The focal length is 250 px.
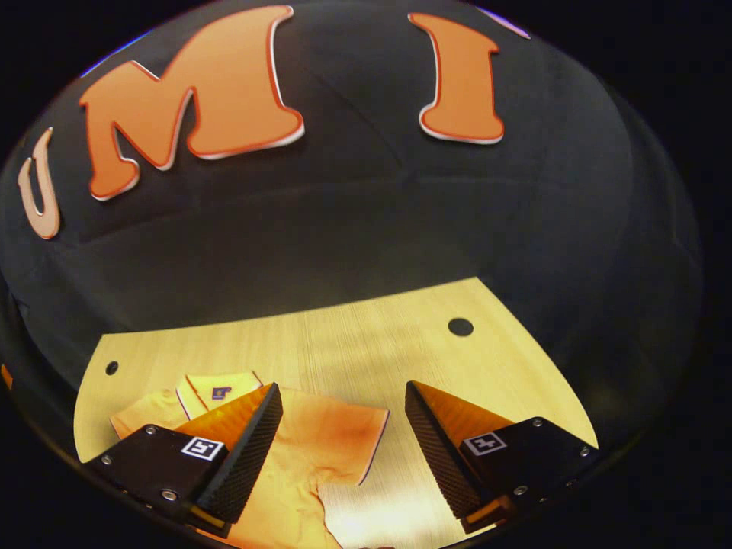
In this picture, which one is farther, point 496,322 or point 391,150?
point 496,322

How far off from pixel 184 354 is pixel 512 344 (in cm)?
69.3

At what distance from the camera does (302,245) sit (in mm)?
390

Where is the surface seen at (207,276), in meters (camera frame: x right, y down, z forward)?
(-0.290, 0.002, 0.380)

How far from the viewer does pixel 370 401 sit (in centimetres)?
34.0

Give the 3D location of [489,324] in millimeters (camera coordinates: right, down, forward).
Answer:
(270, 119, 473)

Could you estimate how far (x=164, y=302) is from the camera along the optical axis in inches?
15.41

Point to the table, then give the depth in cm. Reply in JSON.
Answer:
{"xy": [381, 343], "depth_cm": 44.4}

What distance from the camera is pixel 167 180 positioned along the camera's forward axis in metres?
0.24

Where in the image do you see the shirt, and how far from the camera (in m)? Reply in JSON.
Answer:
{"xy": [312, 450], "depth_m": 0.261}

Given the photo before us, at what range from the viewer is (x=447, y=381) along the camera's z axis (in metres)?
0.37

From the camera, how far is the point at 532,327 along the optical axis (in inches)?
30.31

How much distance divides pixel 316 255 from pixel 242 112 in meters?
0.29

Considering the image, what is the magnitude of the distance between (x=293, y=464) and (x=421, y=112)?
1.952 ft

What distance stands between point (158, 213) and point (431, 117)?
441 millimetres

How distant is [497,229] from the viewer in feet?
1.51

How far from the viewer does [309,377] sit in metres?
0.38

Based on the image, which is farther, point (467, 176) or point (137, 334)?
point (137, 334)

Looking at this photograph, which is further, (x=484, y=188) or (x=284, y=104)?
(x=484, y=188)
